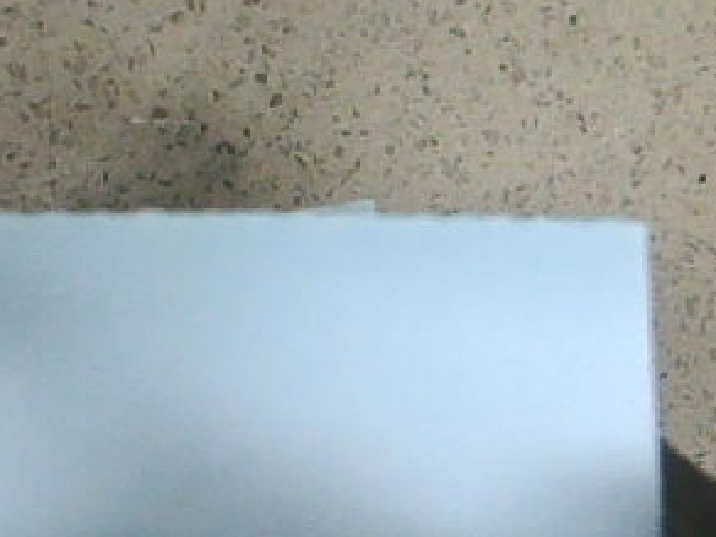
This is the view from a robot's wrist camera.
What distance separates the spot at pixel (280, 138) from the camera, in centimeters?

24.1 cm

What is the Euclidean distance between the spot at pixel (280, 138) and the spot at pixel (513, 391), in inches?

5.9 in

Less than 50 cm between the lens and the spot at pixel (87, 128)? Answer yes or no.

Yes

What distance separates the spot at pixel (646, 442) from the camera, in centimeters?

9.8 cm

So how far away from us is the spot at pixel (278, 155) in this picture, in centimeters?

24.0 cm

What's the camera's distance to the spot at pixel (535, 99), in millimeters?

264 mm

